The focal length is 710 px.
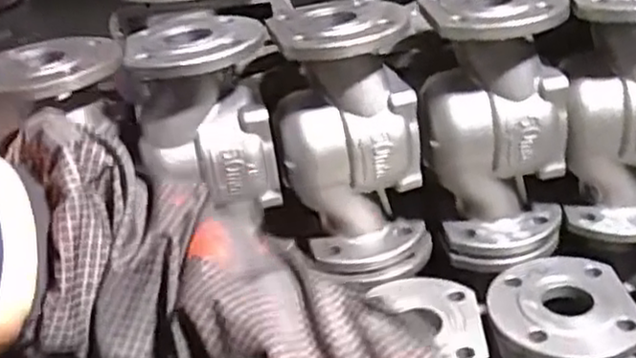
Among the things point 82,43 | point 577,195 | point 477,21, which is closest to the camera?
point 477,21

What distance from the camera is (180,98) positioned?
773 mm

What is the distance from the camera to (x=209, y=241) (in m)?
0.285

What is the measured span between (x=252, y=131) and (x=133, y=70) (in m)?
0.140

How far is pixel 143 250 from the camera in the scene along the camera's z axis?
0.909ft

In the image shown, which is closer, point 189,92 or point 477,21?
point 477,21

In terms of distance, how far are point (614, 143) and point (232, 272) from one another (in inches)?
24.05

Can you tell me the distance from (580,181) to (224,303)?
0.656 m

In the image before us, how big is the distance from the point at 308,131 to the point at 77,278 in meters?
0.507

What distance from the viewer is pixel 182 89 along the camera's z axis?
0.768 meters

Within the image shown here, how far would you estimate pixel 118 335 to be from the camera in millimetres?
277

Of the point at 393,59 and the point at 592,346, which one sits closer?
the point at 592,346

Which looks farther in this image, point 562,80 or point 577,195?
point 577,195

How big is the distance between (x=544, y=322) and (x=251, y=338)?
53.3 centimetres

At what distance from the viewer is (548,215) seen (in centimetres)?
83.2

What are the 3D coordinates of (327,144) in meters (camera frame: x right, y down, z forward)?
(0.010, -0.038, 0.771)

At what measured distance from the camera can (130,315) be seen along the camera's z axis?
0.906ft

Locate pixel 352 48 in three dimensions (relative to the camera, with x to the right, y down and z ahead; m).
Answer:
(0.034, -0.126, 0.679)

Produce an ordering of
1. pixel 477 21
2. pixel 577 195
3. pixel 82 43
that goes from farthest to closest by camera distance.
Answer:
pixel 577 195, pixel 82 43, pixel 477 21

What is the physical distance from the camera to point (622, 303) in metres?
0.692

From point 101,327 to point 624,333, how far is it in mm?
558

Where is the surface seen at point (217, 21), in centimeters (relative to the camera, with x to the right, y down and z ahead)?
(-11.1, -17.5, 79.0)

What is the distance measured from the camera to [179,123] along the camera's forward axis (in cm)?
75.1
